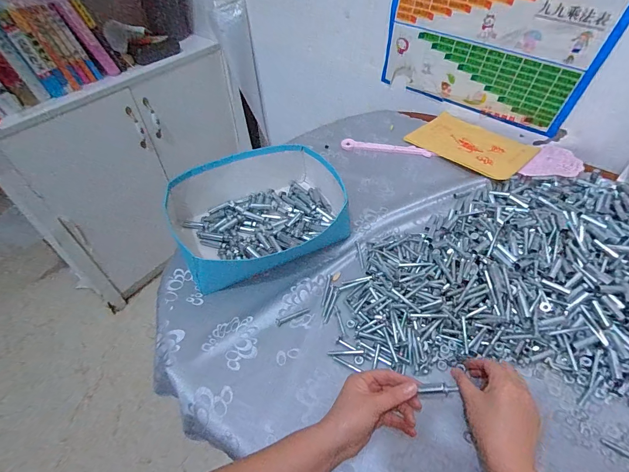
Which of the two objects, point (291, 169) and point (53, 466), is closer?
point (291, 169)

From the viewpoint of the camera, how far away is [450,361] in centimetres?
46.7

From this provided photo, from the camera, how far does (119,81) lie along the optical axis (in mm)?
1011

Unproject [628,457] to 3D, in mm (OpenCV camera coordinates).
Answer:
(376, 265, 395)

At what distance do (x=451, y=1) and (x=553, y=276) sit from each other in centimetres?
63.6

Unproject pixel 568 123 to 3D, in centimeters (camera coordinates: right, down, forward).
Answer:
(58.8, -26.1, 76.6)

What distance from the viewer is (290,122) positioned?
1.40m

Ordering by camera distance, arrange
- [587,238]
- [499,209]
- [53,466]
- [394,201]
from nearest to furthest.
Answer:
[587,238], [499,209], [394,201], [53,466]

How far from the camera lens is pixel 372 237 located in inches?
24.42

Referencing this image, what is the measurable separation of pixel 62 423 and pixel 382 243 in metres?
1.25

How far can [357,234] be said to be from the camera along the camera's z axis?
626 mm

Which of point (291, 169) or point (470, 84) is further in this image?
point (470, 84)

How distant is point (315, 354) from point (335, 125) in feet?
2.01

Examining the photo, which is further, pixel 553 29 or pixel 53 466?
pixel 53 466

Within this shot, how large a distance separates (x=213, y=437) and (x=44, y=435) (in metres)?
1.07

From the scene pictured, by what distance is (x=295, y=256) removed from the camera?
0.57 meters

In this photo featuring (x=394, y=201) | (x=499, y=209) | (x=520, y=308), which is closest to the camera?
(x=520, y=308)

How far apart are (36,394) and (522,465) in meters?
1.48

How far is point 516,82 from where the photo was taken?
764 mm

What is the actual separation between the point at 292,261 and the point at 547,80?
691mm

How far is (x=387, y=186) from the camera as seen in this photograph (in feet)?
2.36

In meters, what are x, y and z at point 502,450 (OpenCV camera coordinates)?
(0.203, 0.232, 0.357)

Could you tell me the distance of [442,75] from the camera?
84.6cm
